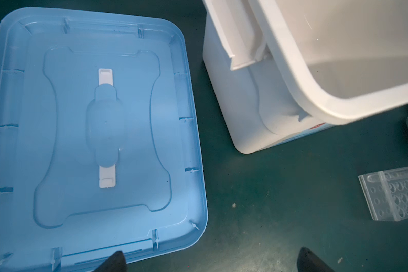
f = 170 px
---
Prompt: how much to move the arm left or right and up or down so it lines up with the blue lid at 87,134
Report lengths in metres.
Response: left: 0.153 / up: 0.013

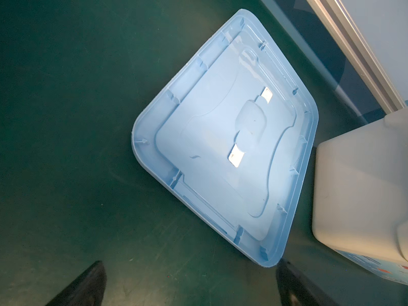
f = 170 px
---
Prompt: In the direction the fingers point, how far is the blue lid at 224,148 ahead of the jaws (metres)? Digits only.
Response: 0.150

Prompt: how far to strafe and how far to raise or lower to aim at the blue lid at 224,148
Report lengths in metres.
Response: right: 0.048 / up: 0.007

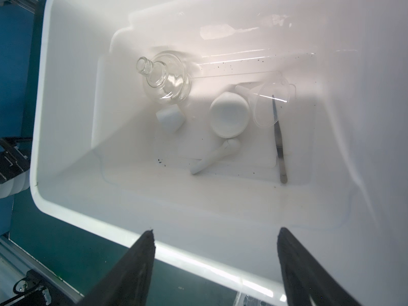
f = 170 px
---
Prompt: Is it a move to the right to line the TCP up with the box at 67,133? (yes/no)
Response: no

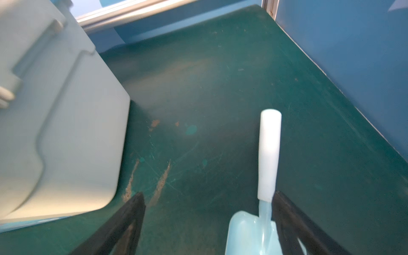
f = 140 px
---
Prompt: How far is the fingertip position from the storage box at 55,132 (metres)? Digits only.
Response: 0.146

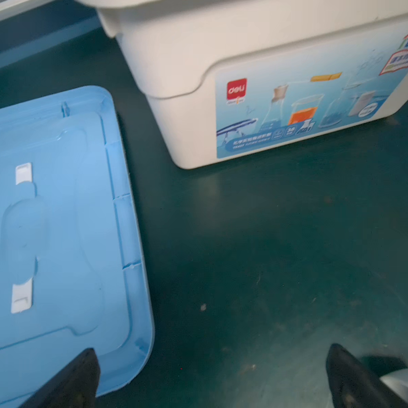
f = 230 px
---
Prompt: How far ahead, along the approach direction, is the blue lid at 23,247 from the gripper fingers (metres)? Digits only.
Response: 0.137

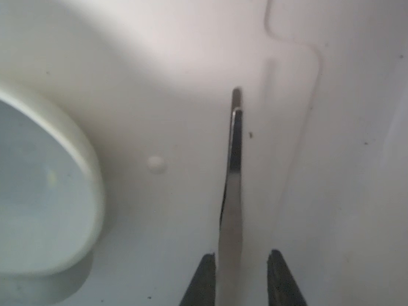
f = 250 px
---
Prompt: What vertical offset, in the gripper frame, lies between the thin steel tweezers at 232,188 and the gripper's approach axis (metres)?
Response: up: 0.022

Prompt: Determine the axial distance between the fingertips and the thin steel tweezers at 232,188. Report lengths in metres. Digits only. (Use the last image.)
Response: 0.015

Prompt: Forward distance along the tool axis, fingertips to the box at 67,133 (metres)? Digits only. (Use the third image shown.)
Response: 0.132

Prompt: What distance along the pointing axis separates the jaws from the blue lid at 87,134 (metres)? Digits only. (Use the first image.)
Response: 0.149

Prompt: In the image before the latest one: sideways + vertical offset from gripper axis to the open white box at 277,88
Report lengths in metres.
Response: right: 0.055 / up: 0.095

